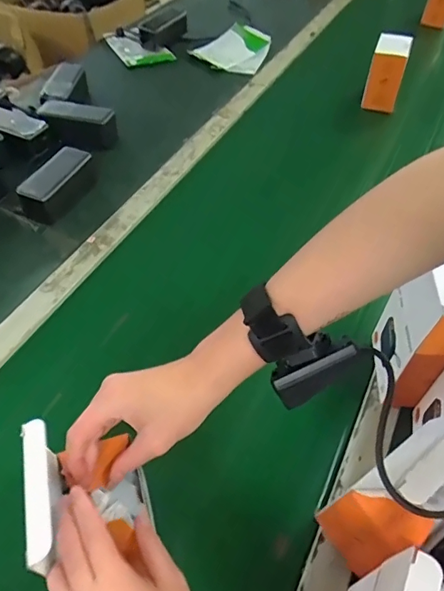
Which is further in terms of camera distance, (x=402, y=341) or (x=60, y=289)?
(x=60, y=289)

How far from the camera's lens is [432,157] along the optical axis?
277 millimetres

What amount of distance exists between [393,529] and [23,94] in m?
0.988

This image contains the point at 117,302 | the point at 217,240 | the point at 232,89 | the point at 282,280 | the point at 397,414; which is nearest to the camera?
the point at 282,280

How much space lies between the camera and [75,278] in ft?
2.147

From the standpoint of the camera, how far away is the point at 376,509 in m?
0.339

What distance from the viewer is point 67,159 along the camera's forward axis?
730 mm

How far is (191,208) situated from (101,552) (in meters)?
1.009

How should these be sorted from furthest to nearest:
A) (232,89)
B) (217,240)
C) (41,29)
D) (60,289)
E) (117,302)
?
(41,29) > (217,240) > (117,302) > (232,89) > (60,289)

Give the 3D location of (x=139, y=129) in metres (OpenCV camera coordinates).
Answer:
(-0.203, -0.411, 1.145)

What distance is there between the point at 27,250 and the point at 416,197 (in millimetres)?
585

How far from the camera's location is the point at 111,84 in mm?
1100

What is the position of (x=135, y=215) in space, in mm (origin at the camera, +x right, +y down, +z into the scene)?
(-137, -126, 732)

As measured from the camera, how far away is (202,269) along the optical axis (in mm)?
1326

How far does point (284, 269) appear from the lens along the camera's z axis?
0.316m

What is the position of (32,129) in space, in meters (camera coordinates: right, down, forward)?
(-0.320, -0.282, 0.786)

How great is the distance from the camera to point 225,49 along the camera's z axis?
1.131m

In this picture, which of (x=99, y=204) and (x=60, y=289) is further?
(x=99, y=204)

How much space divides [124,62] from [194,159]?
39.1 centimetres

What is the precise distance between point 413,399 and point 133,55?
961mm

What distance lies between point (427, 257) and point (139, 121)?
998mm

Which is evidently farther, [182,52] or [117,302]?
[117,302]

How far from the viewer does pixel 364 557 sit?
0.384m
